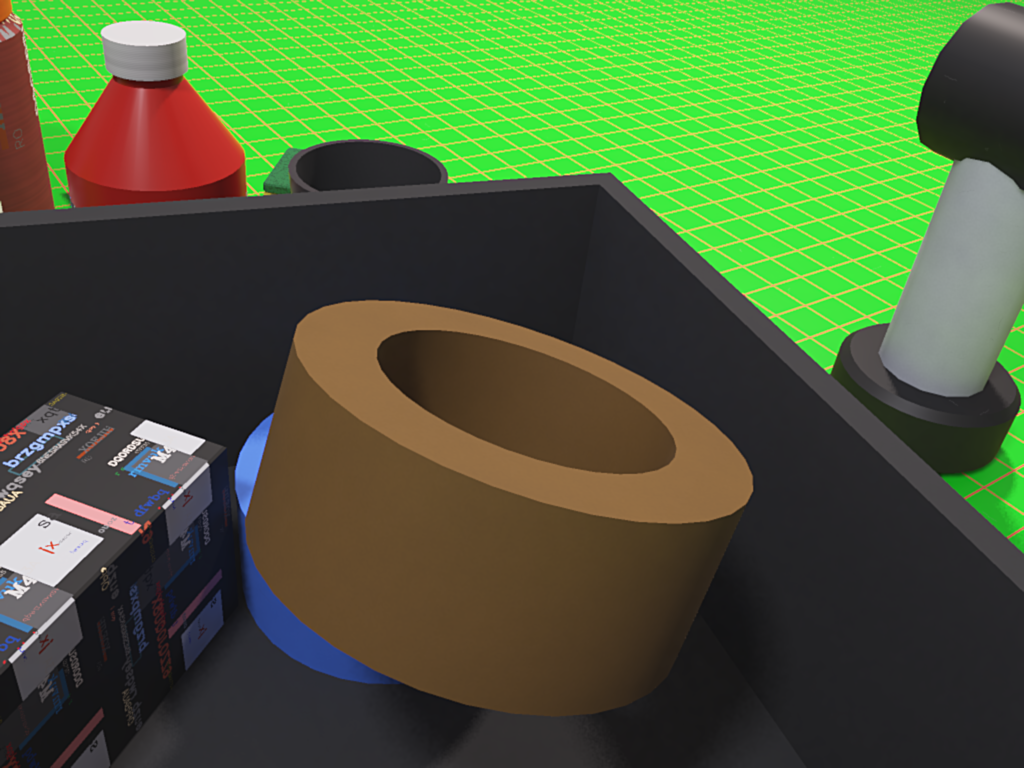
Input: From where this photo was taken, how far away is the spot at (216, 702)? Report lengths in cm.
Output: 31.9 cm
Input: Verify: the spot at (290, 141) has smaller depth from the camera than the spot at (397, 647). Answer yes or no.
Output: no
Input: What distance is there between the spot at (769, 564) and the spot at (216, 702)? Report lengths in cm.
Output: 18.7 cm
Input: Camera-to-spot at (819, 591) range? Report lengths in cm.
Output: 30.5 cm
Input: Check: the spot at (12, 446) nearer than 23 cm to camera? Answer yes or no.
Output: no
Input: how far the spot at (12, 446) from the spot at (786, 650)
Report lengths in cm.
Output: 25.3 cm
